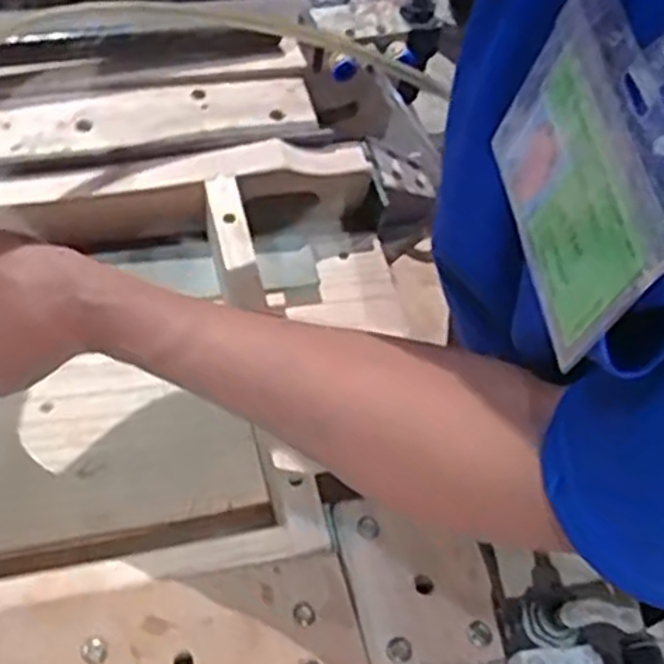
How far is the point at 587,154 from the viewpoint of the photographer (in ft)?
0.88

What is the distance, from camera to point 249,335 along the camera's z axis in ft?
1.28

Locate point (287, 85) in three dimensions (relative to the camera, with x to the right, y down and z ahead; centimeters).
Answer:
(-3.4, -18.3, 63.4)

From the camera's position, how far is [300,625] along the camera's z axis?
1.355 feet

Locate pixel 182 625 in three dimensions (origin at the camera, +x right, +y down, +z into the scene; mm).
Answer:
(-74, 145, 406)

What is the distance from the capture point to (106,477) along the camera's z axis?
504 mm

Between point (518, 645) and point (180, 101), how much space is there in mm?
428

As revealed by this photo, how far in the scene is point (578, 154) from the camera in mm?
272

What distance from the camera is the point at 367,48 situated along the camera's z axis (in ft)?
2.04

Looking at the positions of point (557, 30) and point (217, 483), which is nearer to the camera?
point (557, 30)

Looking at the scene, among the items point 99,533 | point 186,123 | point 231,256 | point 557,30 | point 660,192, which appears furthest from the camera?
point 186,123

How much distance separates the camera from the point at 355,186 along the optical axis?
0.62 m

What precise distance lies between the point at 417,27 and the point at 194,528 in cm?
39.5

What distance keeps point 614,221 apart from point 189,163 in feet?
1.25

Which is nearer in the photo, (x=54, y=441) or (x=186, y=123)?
(x=54, y=441)

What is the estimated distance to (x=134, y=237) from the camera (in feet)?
2.02

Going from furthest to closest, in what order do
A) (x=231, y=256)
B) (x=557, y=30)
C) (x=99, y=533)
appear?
(x=231, y=256) → (x=99, y=533) → (x=557, y=30)

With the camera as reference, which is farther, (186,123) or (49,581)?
(186,123)

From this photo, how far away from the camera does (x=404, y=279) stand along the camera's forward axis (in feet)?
2.09

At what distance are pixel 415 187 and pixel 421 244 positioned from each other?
44 mm

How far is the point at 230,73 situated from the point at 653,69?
0.44 meters

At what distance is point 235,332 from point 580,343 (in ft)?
0.56

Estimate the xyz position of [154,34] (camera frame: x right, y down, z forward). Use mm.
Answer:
(-128, -212, 606)
